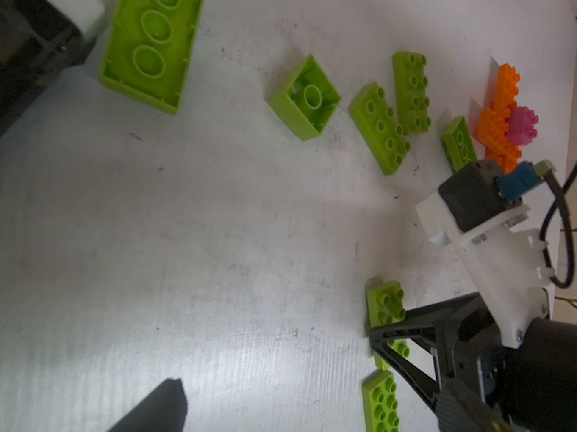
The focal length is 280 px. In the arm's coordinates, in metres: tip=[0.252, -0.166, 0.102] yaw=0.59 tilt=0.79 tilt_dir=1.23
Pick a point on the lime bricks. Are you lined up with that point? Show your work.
Lime bricks: at (153, 41)
Where the gripper would land, going straight down: (216, 324)
Error right in the image: about -0.032 m
Error up in the image: about 0.131 m
Image right, in the arm's axes = (cos(yaw), sin(yaw)) = (cos(0.59), sin(0.59)) = (0.831, 0.556)
Image up, in the arm's axes = (-sin(yaw), cos(yaw)) = (-0.556, 0.831)
Move = error right * image right + error up * image up = -0.032 * (0.831, 0.556) + 0.131 * (-0.556, 0.831) = (-0.099, 0.091) m
Goal = tip + move = (0.252, -0.166) + (-0.099, 0.091) = (0.153, -0.075) m
Length of the move = sqrt((-0.099)^2 + 0.091^2) = 0.134 m
Lined up (within 0.02 m)? 0.134 >= 0.02, so no
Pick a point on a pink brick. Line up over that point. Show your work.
Pink brick: at (521, 125)
Where the gripper would land, going straight down: (216, 324)
Error right in the image: about 0.338 m
Error up in the image: about 0.159 m
Image right, in the arm's axes = (cos(yaw), sin(yaw)) = (cos(0.59), sin(0.59)) = (0.831, 0.556)
Image up, in the arm's axes = (-sin(yaw), cos(yaw)) = (-0.556, 0.831)
Move = error right * image right + error up * image up = 0.338 * (0.831, 0.556) + 0.159 * (-0.556, 0.831) = (0.192, 0.320) m
Goal = tip + move = (0.252, -0.166) + (0.192, 0.320) = (0.444, 0.154) m
Length of the move = sqrt(0.192^2 + 0.320^2) = 0.373 m
Lined up to begin with (within 0.02 m)? 0.373 >= 0.02, so no
